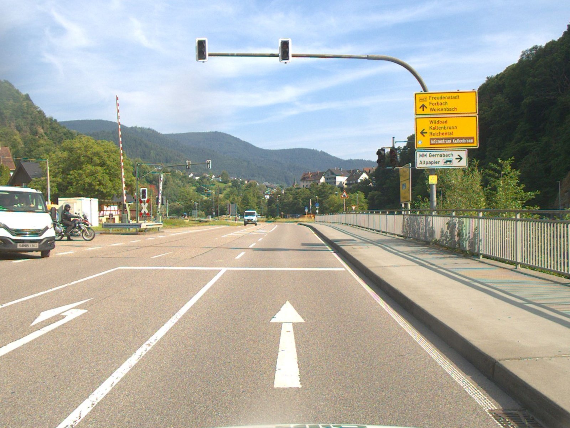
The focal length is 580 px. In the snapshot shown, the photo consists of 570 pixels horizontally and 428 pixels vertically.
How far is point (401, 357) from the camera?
6.18m

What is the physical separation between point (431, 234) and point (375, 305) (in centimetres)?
1100

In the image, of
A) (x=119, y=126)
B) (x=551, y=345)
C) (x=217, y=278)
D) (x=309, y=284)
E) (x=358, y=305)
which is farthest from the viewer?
(x=119, y=126)

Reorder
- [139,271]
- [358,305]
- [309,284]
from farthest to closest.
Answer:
1. [139,271]
2. [309,284]
3. [358,305]

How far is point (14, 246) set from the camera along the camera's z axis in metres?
17.5

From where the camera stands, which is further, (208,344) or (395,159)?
(395,159)

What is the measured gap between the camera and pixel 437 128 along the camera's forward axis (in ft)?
66.3

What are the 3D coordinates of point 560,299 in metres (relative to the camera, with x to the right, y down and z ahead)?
(4.01, 1.19, 8.36)

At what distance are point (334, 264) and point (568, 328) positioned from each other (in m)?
10.1

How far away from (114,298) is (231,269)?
16.9 ft

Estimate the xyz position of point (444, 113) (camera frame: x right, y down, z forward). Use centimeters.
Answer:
(563, -336, 2023)

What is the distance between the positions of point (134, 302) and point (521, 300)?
6.22 m

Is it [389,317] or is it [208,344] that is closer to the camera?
[208,344]

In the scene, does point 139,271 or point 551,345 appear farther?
point 139,271

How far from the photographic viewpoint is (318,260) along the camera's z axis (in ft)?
58.6

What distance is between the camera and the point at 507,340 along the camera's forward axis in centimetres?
613

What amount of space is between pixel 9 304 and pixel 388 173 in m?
14.1

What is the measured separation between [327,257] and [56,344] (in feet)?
42.4

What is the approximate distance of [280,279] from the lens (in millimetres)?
13055

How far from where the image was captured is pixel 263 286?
1199 centimetres

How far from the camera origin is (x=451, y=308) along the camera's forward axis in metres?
8.06

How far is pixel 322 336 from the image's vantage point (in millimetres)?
7197

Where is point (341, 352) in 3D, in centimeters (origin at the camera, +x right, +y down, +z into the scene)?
(62, 145, 631)
